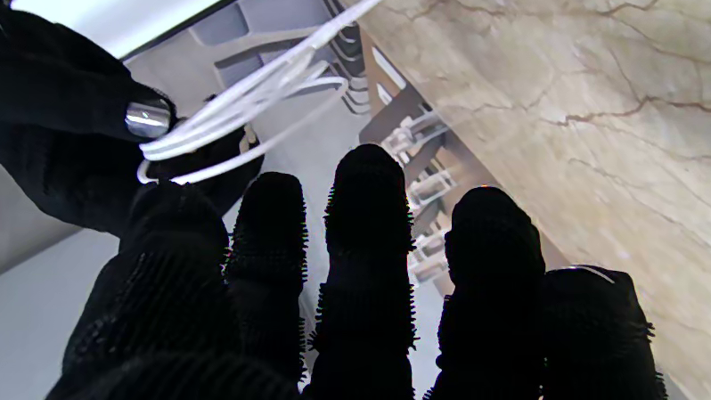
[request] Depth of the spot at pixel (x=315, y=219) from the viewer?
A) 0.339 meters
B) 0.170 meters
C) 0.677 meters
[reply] C)
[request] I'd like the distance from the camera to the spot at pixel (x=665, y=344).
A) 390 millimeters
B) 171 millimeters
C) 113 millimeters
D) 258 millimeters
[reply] A)
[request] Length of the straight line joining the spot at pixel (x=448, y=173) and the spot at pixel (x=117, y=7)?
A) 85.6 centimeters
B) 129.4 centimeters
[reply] B)
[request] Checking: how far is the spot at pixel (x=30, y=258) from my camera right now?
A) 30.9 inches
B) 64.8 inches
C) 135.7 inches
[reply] A)
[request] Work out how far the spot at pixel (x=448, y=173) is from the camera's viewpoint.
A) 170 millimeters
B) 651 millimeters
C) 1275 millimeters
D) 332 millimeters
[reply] B)
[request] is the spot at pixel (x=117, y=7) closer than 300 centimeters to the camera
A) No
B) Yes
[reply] B)
